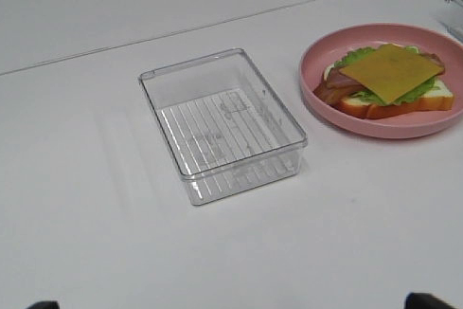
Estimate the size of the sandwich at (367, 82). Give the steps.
True size: about 14.6 cm
Edges: (314, 89), (442, 73)
Size in pixels = sqrt((442 - 314)^2 + (89 - 73)^2) = 129 px
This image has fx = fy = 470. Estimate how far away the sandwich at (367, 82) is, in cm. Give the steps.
Distance = focal length * true size / size in pixels = 470 * 14.6 / 129 = 53.2 cm
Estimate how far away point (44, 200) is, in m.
0.49
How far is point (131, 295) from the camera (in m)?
0.41
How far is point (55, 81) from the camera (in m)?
0.64
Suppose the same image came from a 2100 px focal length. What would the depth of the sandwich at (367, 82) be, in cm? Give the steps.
Distance = focal length * true size / size in pixels = 2100 * 14.6 / 129 = 237.7 cm
